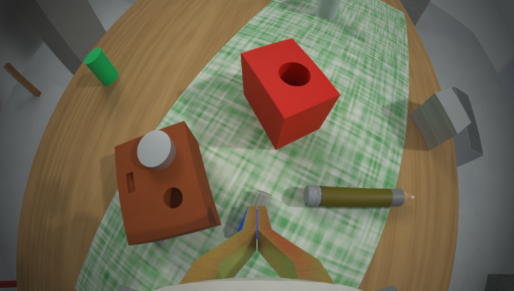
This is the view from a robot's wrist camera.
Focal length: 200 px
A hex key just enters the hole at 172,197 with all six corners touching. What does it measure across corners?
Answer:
1.4 centimeters.
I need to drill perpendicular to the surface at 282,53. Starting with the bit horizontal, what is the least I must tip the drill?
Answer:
90°.
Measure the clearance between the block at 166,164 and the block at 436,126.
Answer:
24.3 centimeters.
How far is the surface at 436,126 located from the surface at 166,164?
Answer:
26.5 centimeters.
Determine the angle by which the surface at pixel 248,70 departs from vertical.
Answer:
1°.
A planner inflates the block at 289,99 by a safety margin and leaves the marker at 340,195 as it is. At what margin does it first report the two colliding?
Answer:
4.1 centimeters.
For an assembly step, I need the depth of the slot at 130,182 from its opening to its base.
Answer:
0.4 centimeters.
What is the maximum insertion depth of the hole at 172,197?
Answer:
1.1 centimeters.
